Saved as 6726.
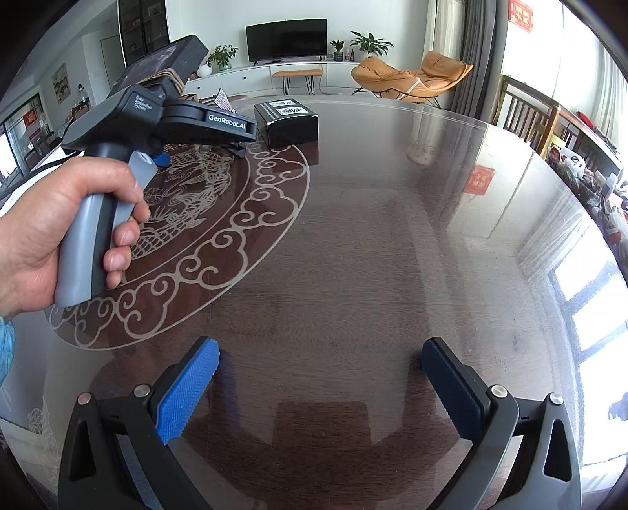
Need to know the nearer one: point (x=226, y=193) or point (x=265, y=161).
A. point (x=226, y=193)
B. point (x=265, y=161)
A
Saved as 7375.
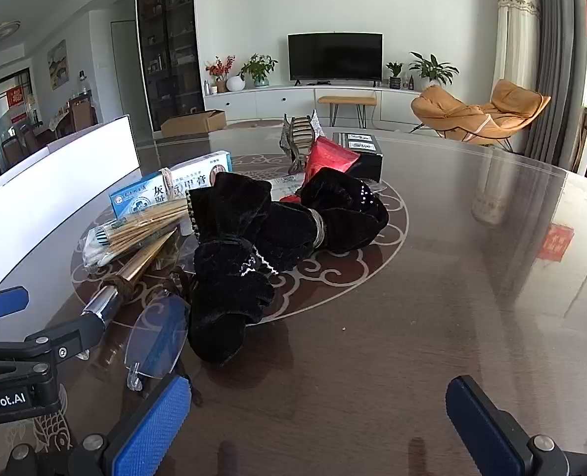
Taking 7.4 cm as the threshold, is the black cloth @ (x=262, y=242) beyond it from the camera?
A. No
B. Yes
B
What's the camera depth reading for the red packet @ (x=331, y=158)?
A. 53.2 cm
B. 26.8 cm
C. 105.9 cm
B
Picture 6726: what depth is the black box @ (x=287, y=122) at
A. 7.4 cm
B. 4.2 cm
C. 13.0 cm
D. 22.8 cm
D
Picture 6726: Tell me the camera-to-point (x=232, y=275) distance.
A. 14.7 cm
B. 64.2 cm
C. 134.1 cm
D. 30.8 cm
A
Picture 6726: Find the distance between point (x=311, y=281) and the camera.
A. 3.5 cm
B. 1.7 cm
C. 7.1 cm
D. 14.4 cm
D
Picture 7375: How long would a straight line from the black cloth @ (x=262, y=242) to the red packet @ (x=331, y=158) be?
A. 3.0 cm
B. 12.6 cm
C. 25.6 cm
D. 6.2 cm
B
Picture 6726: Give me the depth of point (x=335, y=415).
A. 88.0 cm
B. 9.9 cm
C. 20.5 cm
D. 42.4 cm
B
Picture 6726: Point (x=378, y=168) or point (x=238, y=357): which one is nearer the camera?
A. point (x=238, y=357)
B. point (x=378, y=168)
A
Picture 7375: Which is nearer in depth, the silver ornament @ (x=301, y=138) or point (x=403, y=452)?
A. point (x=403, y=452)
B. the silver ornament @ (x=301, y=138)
A
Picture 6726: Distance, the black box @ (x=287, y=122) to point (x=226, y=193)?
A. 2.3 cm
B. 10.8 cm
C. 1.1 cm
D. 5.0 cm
B
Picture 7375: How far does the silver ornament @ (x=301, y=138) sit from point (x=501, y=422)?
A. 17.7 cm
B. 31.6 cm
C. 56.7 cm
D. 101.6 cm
B
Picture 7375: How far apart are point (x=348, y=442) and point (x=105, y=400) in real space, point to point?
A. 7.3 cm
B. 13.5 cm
B
